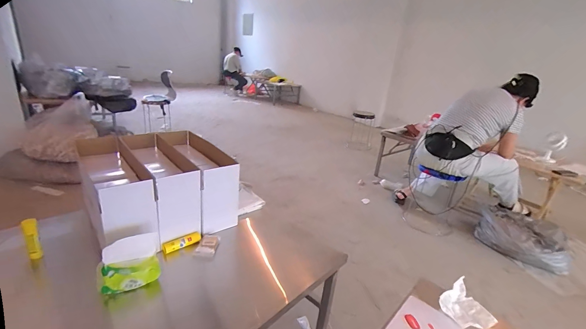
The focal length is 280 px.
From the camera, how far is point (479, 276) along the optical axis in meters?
1.878

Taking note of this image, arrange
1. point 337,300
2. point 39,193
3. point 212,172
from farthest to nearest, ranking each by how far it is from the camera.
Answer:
point 39,193 → point 337,300 → point 212,172

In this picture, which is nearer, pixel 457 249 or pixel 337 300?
pixel 337 300

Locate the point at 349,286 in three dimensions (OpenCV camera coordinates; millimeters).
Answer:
(300, 648, 1493)

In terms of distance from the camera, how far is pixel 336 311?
1330 millimetres

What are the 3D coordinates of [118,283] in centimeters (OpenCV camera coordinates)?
(-43.3, 29.5, 69.4)

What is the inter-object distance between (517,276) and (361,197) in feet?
4.114

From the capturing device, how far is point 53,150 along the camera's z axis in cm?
206.2

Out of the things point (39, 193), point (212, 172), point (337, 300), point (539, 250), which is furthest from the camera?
point (39, 193)

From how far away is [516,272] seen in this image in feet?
6.235

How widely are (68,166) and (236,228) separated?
6.158 feet

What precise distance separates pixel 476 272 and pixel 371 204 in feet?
2.944

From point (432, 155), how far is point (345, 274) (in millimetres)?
949

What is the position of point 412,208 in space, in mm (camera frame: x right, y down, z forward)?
(1008, 371, 2374)

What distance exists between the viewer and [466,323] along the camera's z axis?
68.0 cm

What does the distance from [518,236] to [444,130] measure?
2.734 ft

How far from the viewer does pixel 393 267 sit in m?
1.700

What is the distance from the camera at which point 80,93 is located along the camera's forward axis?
7.381 ft

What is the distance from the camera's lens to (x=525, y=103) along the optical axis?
1933 millimetres

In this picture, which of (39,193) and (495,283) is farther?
(39,193)

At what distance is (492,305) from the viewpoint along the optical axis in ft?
5.677

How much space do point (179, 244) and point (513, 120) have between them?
215.0 centimetres
